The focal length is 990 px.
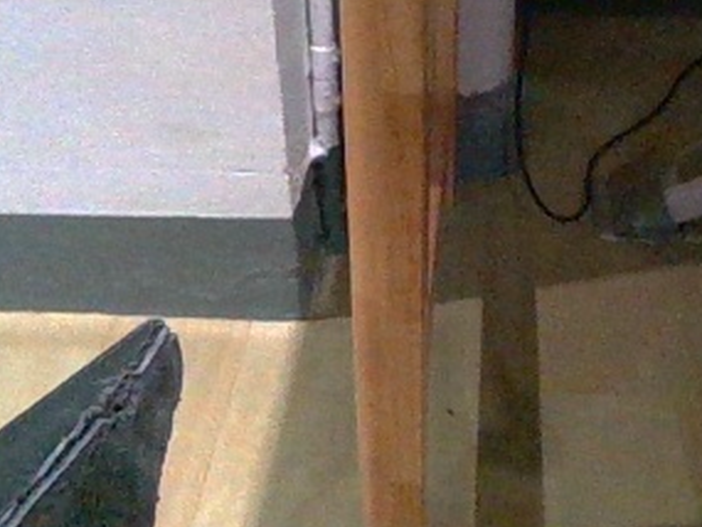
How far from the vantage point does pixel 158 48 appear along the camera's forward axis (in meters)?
0.746

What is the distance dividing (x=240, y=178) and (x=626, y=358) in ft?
1.213

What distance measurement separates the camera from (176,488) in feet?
2.569

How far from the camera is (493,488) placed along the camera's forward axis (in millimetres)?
748

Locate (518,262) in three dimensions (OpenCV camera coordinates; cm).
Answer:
(16.8, -0.2, 97.9)

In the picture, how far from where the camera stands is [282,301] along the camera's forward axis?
2.865 ft

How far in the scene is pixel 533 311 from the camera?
91.8 centimetres

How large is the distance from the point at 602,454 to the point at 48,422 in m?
0.728

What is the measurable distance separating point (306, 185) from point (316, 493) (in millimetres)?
247

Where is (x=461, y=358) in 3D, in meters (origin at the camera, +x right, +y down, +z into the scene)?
(0.099, 0.082, 0.872)

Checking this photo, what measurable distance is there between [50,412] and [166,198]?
745 mm

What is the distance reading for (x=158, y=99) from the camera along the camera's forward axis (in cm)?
77.1

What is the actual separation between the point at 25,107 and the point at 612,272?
0.555m

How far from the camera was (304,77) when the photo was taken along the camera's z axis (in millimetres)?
786

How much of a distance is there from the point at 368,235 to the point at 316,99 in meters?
0.361

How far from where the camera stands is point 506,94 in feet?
3.223

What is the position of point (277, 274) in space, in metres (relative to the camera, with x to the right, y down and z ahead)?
(-0.061, 0.008, 0.857)

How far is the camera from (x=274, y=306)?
0.878 metres
